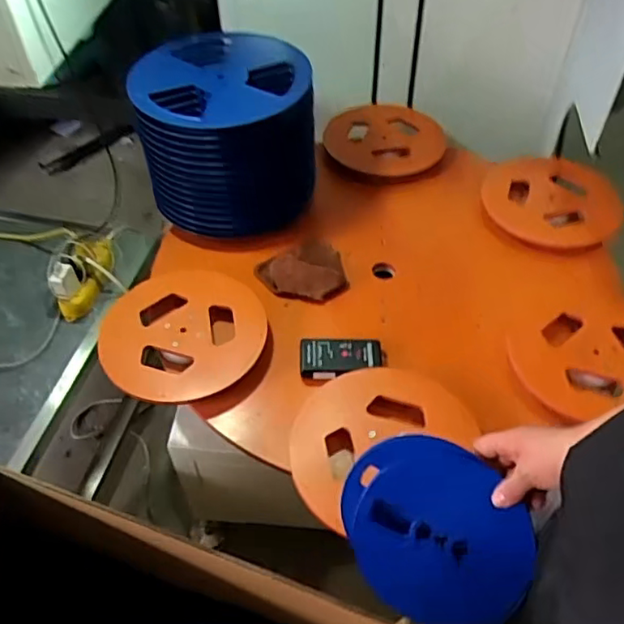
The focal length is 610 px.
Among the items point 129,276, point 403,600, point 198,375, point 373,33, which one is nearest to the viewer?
point 403,600

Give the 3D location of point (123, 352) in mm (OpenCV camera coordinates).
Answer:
(-290, 63, 940)

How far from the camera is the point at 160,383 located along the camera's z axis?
3.038 ft

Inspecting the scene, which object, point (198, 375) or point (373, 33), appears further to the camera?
point (373, 33)

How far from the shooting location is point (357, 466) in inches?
25.54

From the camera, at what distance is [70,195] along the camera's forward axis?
185.1cm

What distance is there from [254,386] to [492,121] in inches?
35.08

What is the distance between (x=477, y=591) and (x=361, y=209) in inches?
29.00

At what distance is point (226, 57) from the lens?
1.045 meters

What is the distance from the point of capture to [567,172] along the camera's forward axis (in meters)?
1.230

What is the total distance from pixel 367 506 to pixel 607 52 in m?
1.227

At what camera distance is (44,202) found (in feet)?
6.061

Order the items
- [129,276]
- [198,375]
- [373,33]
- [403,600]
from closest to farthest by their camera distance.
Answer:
[403,600] → [198,375] → [129,276] → [373,33]

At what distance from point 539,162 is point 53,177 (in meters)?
1.350

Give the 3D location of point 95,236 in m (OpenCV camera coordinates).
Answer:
(-0.411, -0.144, 1.160)

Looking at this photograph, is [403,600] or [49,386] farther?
[49,386]

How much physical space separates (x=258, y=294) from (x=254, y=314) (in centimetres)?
4.5

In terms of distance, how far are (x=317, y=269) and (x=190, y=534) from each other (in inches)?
25.85

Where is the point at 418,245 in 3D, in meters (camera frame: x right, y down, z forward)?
(0.199, -0.123, 1.141)

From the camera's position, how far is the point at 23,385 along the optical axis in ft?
3.277

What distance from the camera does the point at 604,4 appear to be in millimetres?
1231

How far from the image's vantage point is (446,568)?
0.602m
